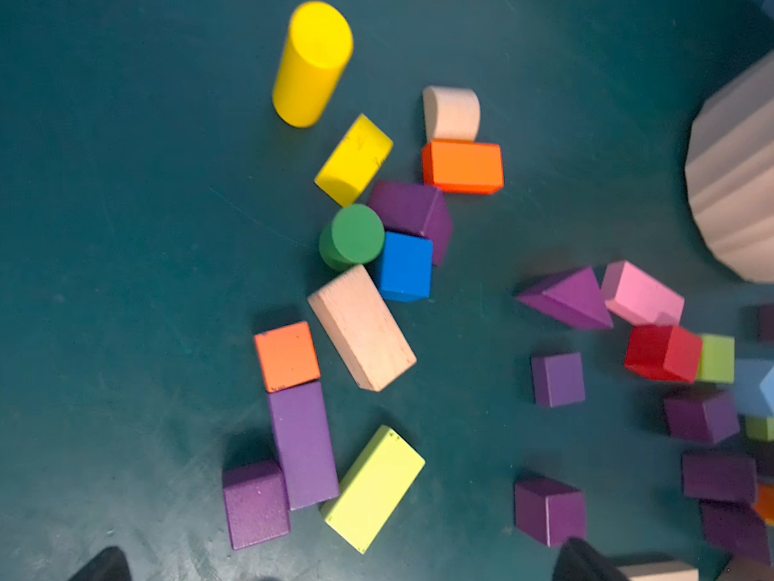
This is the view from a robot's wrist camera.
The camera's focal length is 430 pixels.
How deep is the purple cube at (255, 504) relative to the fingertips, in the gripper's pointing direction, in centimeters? Approx. 8.4 cm.
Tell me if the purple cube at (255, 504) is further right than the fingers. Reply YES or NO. NO
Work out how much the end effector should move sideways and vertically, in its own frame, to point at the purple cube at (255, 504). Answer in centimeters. Left 4.0 cm, down 8.4 cm.
